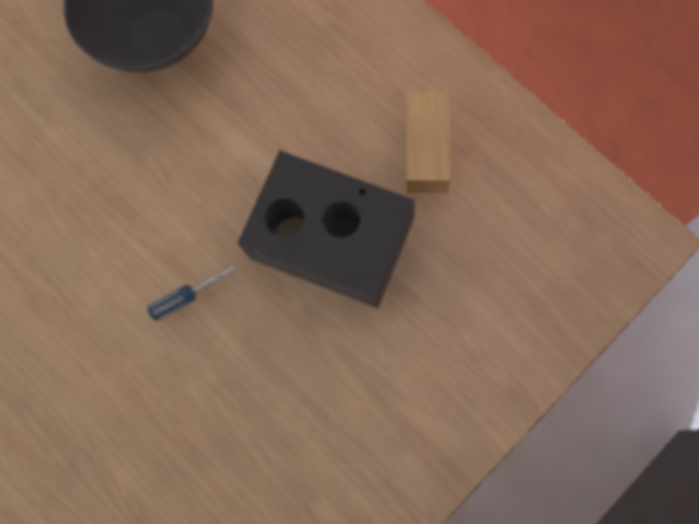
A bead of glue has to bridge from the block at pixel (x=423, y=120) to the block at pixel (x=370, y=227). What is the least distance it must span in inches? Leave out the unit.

1

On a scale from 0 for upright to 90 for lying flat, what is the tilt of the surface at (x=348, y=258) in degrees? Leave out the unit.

90

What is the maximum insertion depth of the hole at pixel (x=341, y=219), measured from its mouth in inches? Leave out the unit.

2

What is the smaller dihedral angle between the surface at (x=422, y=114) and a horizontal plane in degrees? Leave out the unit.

0

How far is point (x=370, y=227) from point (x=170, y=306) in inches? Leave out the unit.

8

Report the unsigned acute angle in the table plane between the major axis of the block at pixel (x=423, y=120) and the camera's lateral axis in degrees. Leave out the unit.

89

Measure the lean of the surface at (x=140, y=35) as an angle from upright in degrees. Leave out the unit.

88

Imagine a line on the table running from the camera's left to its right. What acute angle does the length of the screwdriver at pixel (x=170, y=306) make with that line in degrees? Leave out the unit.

29

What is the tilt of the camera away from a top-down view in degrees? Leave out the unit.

13

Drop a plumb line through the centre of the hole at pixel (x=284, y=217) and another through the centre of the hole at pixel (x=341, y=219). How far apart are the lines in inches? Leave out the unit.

2

